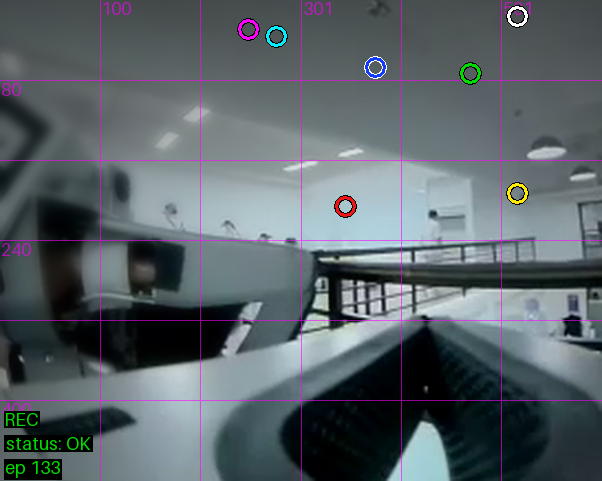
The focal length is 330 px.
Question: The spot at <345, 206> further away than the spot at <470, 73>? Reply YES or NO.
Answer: YES

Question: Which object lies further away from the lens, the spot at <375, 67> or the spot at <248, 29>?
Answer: spot at <375, 67>

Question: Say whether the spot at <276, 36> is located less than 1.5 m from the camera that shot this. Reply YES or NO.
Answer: NO

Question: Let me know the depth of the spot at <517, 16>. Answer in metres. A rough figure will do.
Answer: 2.5

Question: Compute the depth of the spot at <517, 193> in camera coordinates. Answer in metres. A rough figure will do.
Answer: 5.3

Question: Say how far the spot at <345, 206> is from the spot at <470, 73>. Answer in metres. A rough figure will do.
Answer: 3.3

